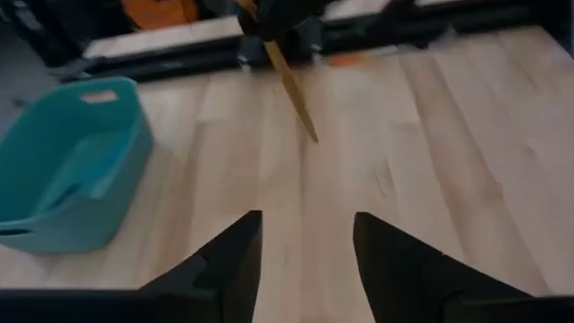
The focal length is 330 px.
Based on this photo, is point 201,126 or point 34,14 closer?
point 201,126

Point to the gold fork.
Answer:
(292, 87)

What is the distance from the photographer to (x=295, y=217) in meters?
0.321

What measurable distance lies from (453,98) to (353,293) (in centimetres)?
26.3

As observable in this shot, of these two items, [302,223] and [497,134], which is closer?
[302,223]

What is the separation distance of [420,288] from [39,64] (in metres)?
3.519

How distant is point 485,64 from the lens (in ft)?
1.389

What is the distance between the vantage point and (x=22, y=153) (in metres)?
0.377

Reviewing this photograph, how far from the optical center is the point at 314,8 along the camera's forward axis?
0.153 metres

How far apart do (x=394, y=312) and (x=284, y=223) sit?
0.243 meters

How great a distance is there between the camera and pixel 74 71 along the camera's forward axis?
55.8 centimetres

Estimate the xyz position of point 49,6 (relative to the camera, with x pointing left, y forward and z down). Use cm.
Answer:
(165.2, 231.6, -107.7)

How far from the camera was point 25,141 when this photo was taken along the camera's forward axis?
0.382 meters

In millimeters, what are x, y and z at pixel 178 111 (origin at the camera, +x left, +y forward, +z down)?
(154, 471, -70)

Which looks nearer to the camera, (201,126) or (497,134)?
(497,134)

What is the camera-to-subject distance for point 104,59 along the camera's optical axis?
22.81 inches

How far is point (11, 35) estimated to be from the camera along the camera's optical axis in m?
3.280

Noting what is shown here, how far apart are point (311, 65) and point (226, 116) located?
147 mm
